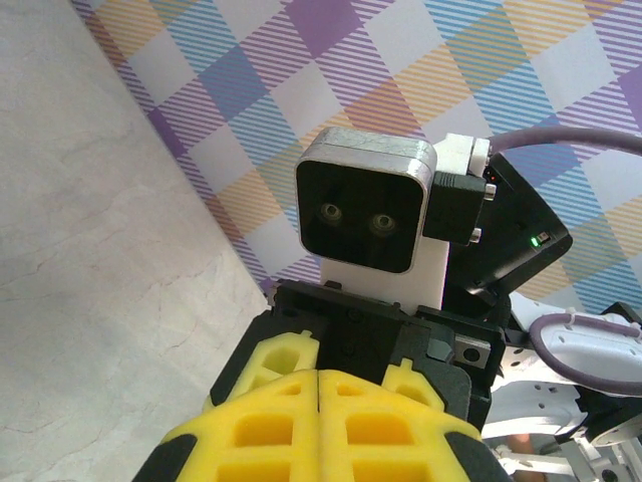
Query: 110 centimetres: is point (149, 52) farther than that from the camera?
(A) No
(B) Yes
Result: A
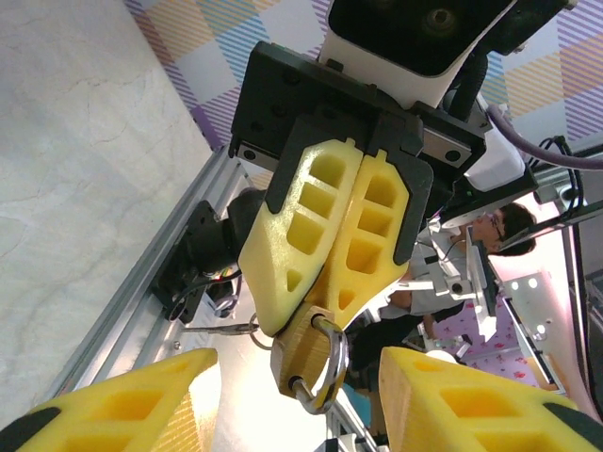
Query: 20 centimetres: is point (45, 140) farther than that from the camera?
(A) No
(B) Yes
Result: B
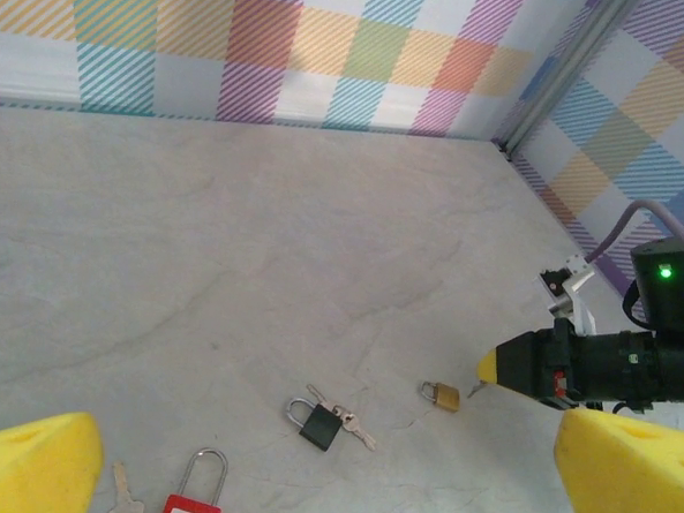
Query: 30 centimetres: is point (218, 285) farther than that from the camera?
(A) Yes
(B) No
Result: A
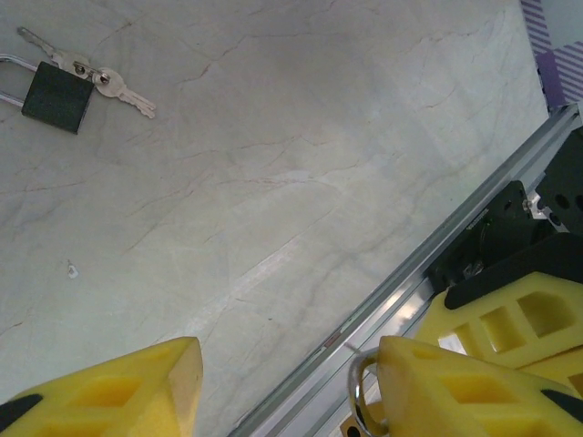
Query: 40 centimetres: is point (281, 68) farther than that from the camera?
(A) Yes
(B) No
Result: B
